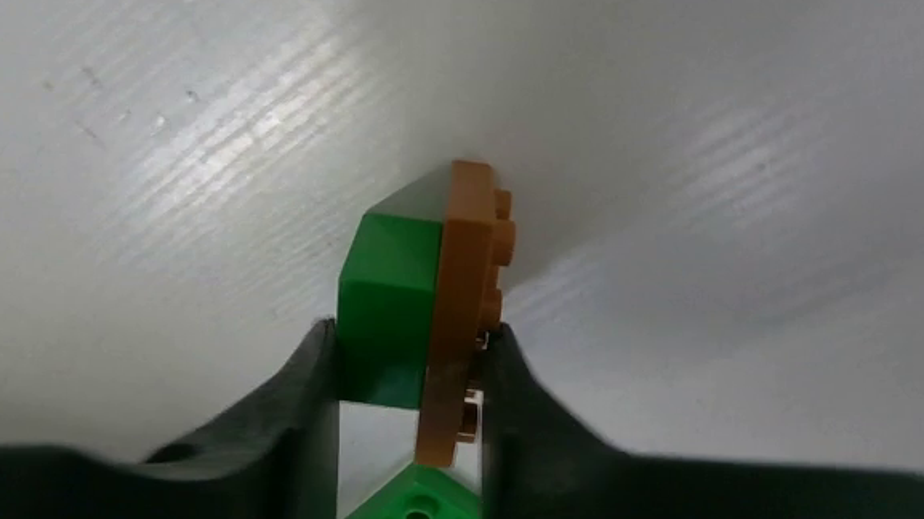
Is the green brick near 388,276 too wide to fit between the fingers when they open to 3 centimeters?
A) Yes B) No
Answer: B
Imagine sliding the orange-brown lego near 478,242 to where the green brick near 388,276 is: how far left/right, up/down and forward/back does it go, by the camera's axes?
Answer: Left 1.7 centimeters, then down 0.6 centimeters, then forward 0.7 centimeters
